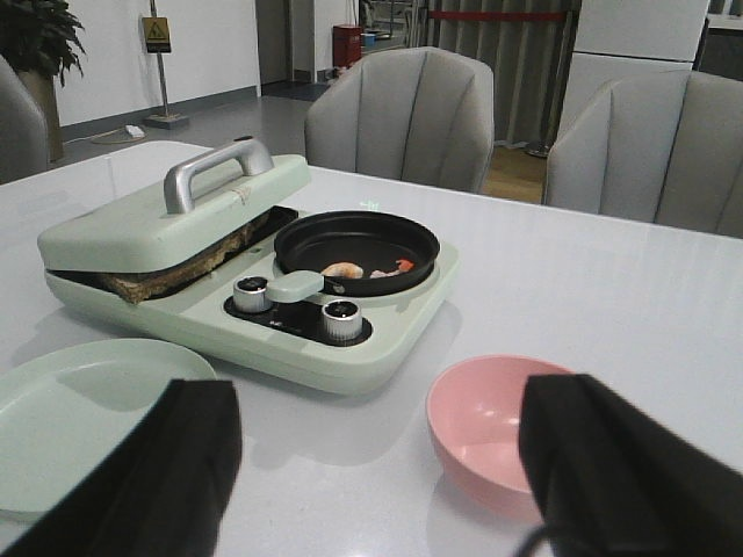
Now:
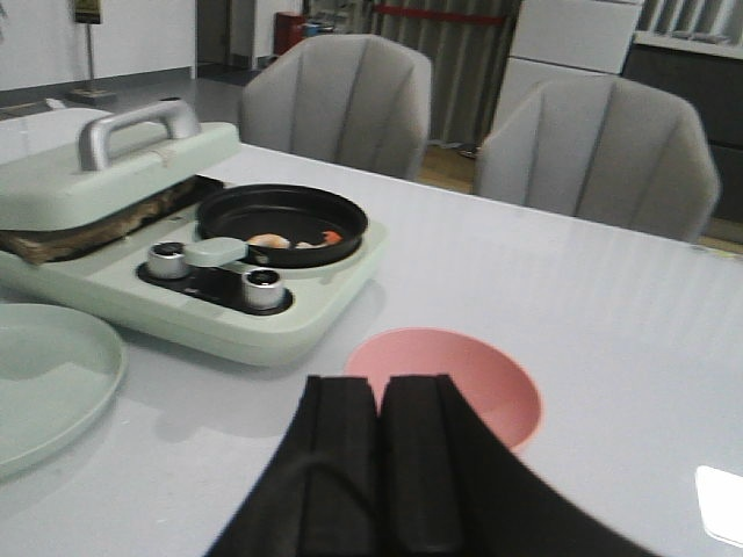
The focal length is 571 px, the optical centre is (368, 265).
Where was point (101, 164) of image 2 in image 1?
[186, 207]
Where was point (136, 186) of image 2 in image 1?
[220, 224]
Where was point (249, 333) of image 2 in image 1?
[331, 365]
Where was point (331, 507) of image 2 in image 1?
on the gripper
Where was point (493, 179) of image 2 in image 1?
[565, 184]
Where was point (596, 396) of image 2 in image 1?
[687, 419]
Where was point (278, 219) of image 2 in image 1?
[351, 246]
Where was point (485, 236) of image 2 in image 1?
[559, 248]
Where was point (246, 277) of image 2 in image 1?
[325, 310]
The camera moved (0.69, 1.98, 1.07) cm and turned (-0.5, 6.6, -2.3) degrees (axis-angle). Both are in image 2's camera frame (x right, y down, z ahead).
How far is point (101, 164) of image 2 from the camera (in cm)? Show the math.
Same point in image 1: (186, 207)
Lens distortion: small
Corrected for the turn = (186, 207) rotated by (0.5, -6.6, 2.3) degrees = (113, 190)
Parallax in y = 190 − 164 = 26 px
Pixels from centre = 190 − 265 = -75 px
Depth = (focal length × move down − pixels from centre × move ahead) / parallax = (571 × 1.98 − (-75) × 1.07) / 26 = (1130.58 − (-80.25)) / 26 = 1210.83 / 26 = 46.6 cm
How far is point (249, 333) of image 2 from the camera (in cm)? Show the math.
Same point in image 1: (331, 365)
Lens distortion: small
Corrected for the turn = (331, 365) rotated by (0.5, -6.6, 2.3) degrees = (260, 358)
Parallax in y = 358 − 333 = 25 px
Pixels from centre = 358 − 265 = 93 px
Depth = (focal length × move down − pixels from centre × move ahead) / parallax = (571 × 1.98 − 93 × 1.07) / 25 = (1130.58 − 99.51) / 25 = 1031.07 / 25 = 41.2 cm
